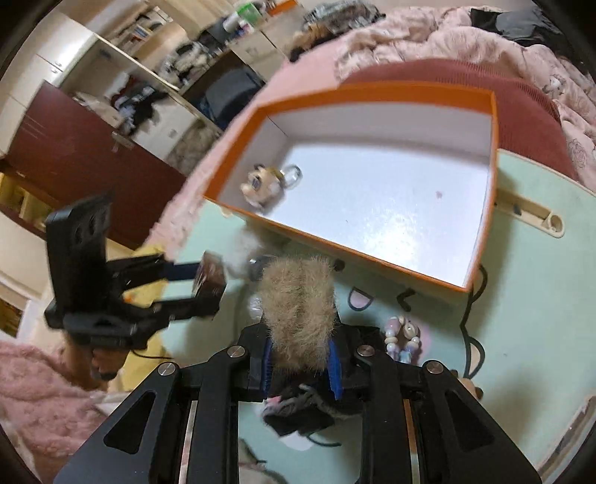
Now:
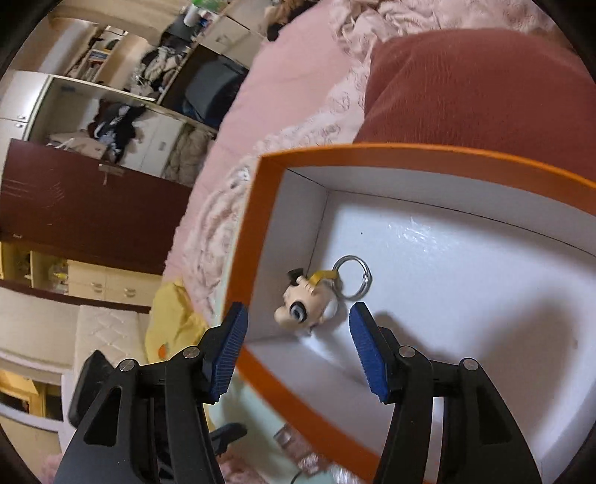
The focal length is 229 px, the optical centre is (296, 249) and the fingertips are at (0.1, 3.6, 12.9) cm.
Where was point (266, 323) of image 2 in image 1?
[234, 200]
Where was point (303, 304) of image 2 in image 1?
[260, 178]
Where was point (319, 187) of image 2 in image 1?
[283, 135]
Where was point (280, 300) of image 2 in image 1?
[245, 180]
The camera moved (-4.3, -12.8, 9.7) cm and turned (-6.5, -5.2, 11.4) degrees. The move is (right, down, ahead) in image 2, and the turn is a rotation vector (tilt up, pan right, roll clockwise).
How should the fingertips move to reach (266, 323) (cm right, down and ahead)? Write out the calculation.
Match in image 1: (234, 200)
Lens distortion: small
Corrected for the turn = (234, 200) rotated by (6.5, 5.2, -11.4) degrees = (243, 185)
Shift in y = 185 − 323 = -138 px
Pixels from centre = 185 − 249 = -64 px
Depth = (focal length × move down − pixels from centre × move ahead) / shift = (229 × (-12.8) − (-64) × 9.7) / (-138) = (-2931.2 − (-620.8)) / (-138) = -2310.4 / (-138) = 16.7 cm
Right of the camera ≈ -2.3 cm
Down from the camera ≈ 5.6 cm
From the fingertips = (right, down, depth) − fingertips = (-2.3, 5.6, 16.7) − (0.1, 3.6, 12.9) = (-2.4, 2.0, 3.8) cm
Between the fingers? no
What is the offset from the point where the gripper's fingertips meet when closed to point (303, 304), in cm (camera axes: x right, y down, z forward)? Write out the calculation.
Match in image 1: (260, 178)
Lens distortion: small
Corrected for the turn = (260, 178) rotated by (6.5, 5.2, -11.4) degrees = (264, 157)
Shift in y = 157 − 304 = -147 px
Pixels from centre = 157 − 249 = -92 px
Depth = (focal length × move down − pixels from centre × move ahead) / shift = (229 × (-12.8) − (-92) × 9.7) / (-147) = (-2931.2 − (-892.4)) / (-147) = -2038.8 / (-147) = 13.9 cm
Right of the camera = (x − centre x) × depth / focal length = (303 − 296) × 13.9 / 229 = 0.4 cm
Down from the camera = (y − centre y) × depth / focal length = (304 − 249) × 13.9 / 229 = 3.3 cm
From the fingertips = (right, down, depth) − fingertips = (0.4, 3.3, 13.9) − (0.1, 3.6, 12.9) = (0.3, -0.3, 1.0) cm
Between the fingers? maybe
